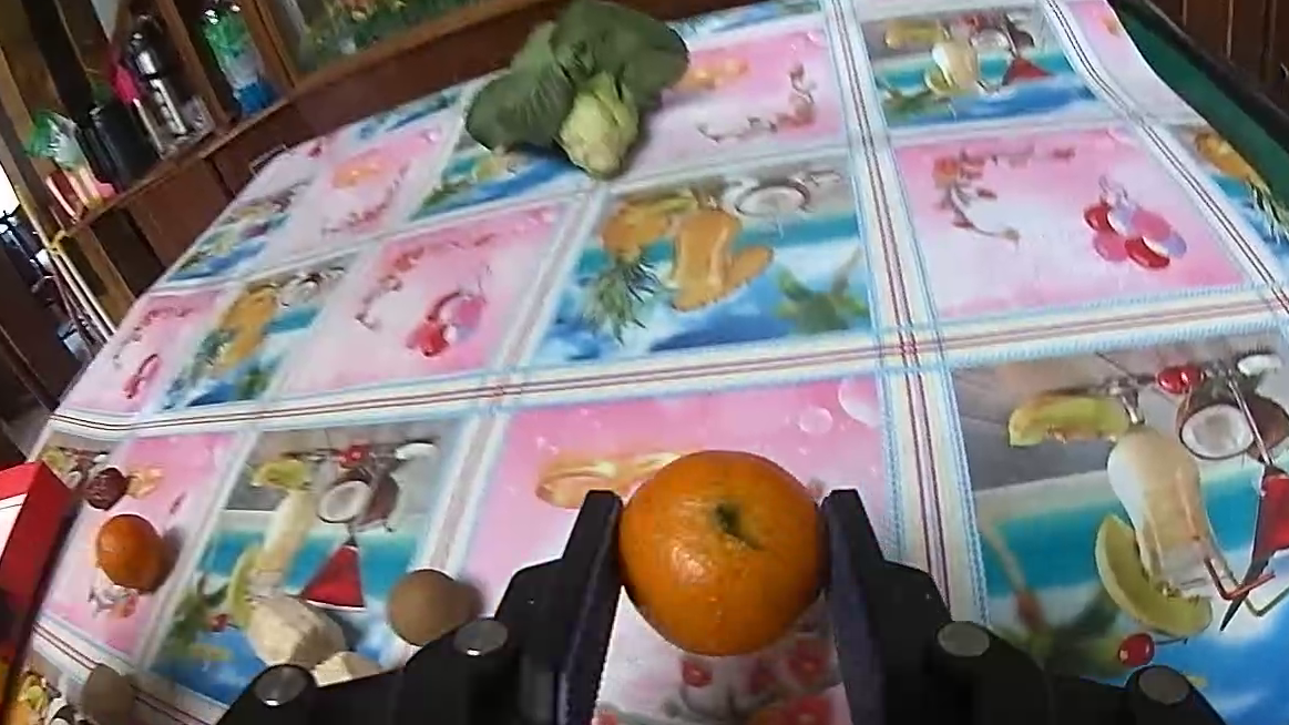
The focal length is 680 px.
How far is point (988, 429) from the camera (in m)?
0.184
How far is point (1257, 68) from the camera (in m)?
0.926
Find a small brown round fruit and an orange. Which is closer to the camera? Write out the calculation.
Small brown round fruit: at (426, 603), depth ≈ 16.1 cm
Orange: at (722, 538), depth ≈ 10.2 cm
Comparison: 10.2 < 16.1
Answer: orange
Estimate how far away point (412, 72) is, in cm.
120.8
